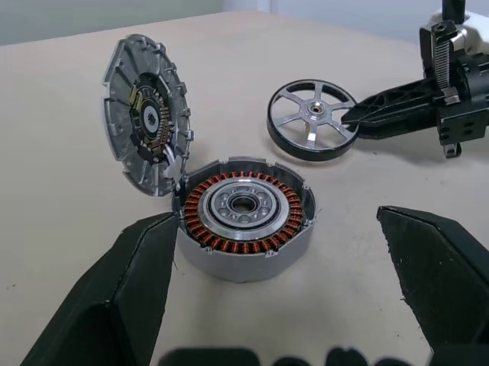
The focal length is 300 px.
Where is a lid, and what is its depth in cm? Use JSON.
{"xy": [147, 112], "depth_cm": 13.9}
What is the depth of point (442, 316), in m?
0.071
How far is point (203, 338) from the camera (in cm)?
13.8
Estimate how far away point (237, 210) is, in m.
0.180
